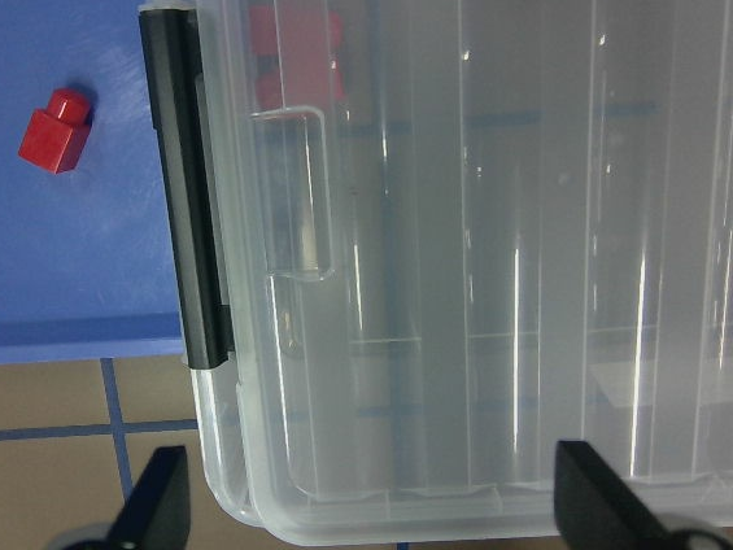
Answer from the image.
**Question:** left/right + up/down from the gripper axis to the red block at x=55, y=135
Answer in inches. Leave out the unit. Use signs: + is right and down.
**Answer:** -8.0, -4.0

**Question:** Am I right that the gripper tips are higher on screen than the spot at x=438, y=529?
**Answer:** yes

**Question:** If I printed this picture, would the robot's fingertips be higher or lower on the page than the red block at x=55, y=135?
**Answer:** lower

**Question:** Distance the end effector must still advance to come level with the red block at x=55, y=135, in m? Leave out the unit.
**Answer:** 0.276

